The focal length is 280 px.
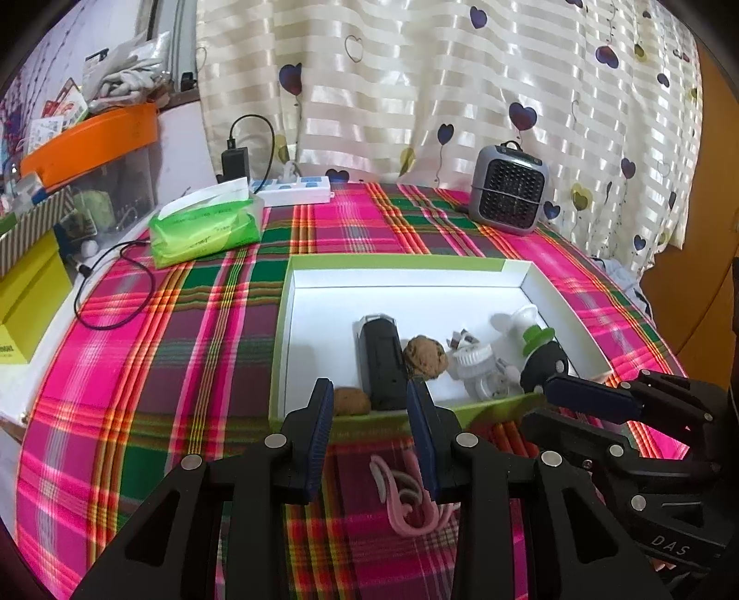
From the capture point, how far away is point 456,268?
25.3 centimetres

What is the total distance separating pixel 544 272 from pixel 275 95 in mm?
494

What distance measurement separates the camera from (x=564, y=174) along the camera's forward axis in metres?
0.481

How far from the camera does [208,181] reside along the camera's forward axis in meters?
0.448

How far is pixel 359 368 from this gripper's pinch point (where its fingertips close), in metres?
0.061

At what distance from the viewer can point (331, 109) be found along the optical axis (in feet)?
1.266

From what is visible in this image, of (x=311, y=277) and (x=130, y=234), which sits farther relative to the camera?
(x=130, y=234)

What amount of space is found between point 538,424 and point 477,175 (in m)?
0.380

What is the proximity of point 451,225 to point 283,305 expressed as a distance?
306mm

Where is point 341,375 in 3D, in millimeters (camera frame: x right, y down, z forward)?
(-19, 41, 185)

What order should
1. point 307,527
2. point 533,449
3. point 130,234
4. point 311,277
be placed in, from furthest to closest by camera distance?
1. point 130,234
2. point 311,277
3. point 533,449
4. point 307,527

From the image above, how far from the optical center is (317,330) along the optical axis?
8.38 inches

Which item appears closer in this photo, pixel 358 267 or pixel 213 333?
pixel 213 333

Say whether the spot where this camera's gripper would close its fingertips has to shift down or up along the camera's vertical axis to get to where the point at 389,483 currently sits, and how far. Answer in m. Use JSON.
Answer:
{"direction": "down", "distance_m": 0.049}

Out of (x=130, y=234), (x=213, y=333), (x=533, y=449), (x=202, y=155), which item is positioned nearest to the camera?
(x=533, y=449)

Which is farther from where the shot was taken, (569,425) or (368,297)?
(368,297)

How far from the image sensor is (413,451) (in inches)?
5.86

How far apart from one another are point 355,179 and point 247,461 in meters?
0.536

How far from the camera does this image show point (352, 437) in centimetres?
14.1

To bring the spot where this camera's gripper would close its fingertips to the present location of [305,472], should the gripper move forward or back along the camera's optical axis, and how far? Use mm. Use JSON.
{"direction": "back", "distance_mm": 62}

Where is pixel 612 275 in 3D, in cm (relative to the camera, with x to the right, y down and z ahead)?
(58.5, -9.2, 49.3)

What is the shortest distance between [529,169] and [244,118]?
0.464 metres

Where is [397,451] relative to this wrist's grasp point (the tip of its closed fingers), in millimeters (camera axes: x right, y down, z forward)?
(16, 44, 18)

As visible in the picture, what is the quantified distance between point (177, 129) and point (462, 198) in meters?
0.582

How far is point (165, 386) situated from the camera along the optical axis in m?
0.160

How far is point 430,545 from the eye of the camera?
0.107m

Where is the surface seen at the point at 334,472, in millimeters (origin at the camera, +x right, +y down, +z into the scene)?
(-19, 87, 137)
